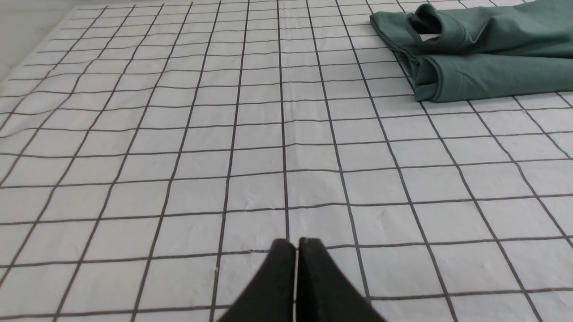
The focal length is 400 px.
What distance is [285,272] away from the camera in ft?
0.306

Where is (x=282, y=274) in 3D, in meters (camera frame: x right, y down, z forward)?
(-0.001, 0.025, 0.092)

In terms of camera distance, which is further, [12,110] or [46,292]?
[12,110]

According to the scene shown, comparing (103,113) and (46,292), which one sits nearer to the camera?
(46,292)

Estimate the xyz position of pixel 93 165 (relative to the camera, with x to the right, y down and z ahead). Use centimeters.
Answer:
(-17.4, 0.0, 36.2)

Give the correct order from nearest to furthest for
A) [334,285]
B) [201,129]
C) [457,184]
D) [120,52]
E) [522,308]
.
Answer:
[334,285], [522,308], [457,184], [201,129], [120,52]

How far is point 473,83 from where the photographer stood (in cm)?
40.1

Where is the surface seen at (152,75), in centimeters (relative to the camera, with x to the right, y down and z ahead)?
(-16.4, -10.9, 48.9)

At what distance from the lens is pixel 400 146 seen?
14.55 inches

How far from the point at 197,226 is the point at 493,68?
1.062ft

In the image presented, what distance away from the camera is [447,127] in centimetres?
38.8

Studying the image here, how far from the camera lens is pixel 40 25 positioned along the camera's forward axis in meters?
0.629

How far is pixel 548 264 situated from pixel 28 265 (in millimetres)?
350

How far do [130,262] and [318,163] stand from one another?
169mm

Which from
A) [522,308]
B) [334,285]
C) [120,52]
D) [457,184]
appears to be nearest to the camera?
[334,285]

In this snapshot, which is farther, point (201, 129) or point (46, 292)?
point (201, 129)

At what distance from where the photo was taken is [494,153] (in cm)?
35.6

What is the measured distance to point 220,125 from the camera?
1.330 ft

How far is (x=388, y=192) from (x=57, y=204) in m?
0.265

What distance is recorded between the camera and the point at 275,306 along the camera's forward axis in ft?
0.259

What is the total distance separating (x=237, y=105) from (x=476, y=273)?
11.01 inches

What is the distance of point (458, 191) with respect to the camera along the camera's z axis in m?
0.322

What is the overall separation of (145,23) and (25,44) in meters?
0.168
